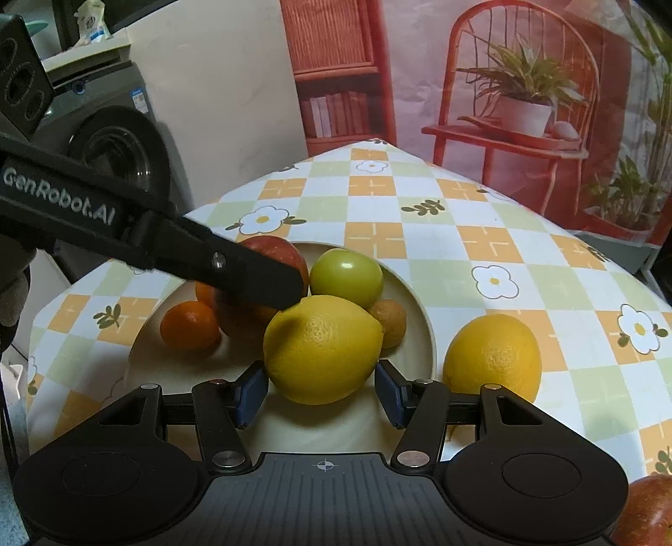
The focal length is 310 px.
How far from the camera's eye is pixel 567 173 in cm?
57.7

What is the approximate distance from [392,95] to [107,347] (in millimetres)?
679

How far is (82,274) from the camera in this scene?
75.4cm

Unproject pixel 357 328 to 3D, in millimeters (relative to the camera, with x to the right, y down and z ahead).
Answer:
(15, 15, 133)

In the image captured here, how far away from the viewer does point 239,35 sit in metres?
0.716

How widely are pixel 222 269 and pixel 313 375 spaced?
0.184ft

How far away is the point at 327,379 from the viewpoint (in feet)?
0.414

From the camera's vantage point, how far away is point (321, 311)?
0.436 ft

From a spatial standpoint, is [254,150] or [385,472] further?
[254,150]

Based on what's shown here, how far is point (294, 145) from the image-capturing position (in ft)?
3.208

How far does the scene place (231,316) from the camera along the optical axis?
7.03 inches

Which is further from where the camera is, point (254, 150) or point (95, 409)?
point (254, 150)

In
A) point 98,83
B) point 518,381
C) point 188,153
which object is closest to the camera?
point 518,381

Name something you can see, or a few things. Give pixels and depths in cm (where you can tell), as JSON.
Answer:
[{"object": "small brown fruit", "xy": [391, 321]}, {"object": "plate", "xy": [422, 336], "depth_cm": 17.4}]

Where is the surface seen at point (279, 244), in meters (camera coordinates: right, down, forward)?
(-0.025, -0.030, 0.189)

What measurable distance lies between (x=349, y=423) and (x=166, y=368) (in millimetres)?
132

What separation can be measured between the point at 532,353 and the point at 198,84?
117.7 centimetres

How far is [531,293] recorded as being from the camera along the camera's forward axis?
213mm
